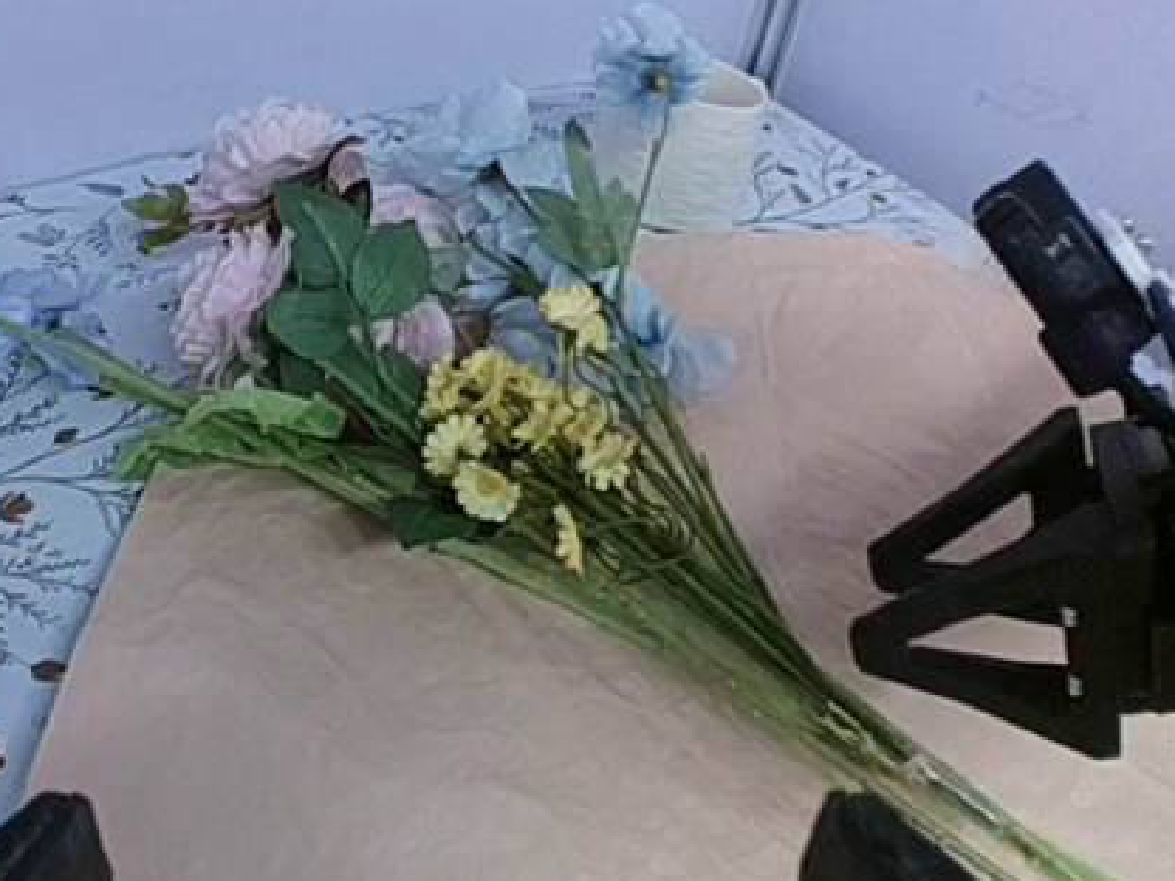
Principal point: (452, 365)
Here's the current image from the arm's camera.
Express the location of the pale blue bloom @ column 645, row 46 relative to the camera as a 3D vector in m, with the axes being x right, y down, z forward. (0.093, -0.153, 0.439)
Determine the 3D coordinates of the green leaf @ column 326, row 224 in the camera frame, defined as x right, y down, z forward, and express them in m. (-0.048, -0.054, 0.364)
